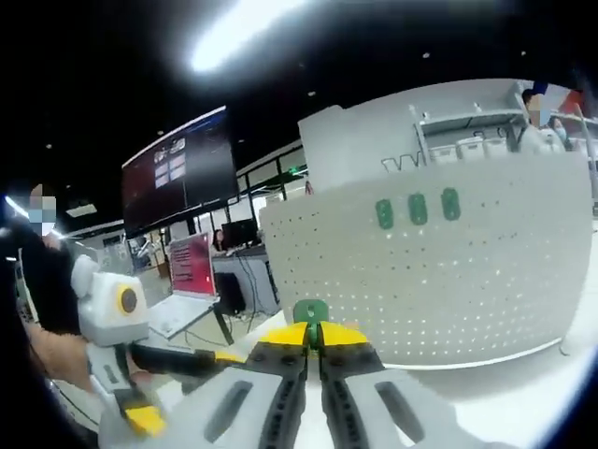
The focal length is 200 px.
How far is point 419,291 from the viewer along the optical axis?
0.891ft

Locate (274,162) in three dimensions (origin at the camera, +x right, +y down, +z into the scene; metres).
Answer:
(-0.816, -1.510, 4.195)

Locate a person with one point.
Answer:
(37, 271)

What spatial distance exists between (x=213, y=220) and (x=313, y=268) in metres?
5.81

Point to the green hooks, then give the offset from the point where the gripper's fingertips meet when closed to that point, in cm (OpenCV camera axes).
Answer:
(417, 209), offset (14.2, -8.5, 12.7)

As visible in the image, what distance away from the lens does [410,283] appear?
0.28 m

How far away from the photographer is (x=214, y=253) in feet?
9.88

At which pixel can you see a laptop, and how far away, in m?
[187,290], 0.682 m

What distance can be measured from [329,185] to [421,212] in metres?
2.71

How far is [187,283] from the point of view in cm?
68.3

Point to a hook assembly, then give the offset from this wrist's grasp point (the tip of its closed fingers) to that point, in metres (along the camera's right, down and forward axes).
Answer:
(309, 311), offset (-0.012, 0.001, 0.000)

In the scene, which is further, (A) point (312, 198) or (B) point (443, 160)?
(B) point (443, 160)

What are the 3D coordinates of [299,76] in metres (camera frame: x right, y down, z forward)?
(-0.137, -1.863, 1.865)

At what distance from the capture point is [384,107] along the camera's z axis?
227.4 cm

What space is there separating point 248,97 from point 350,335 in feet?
9.29

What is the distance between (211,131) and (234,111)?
236.8 centimetres

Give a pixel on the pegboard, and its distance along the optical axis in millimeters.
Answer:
(439, 281), 250 millimeters

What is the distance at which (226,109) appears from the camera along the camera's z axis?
543 millimetres

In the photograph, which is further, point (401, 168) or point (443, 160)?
point (401, 168)

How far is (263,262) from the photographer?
2320mm

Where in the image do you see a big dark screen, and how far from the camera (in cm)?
(182, 178), 55.9 cm

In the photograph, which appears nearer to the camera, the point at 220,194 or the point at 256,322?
the point at 220,194

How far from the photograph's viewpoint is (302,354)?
0.228 feet
